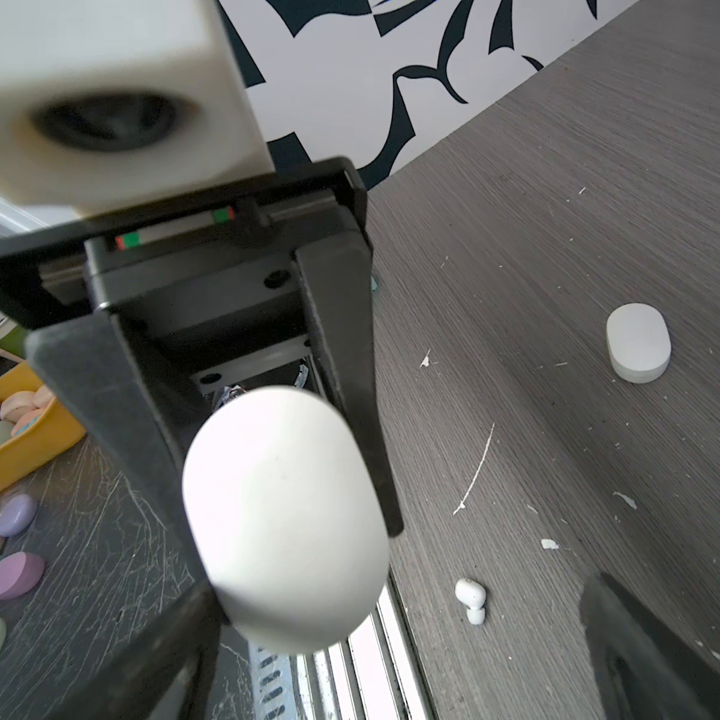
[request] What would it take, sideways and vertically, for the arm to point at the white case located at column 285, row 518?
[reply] Translate 2.6 centimetres to the left and 1.8 centimetres up.
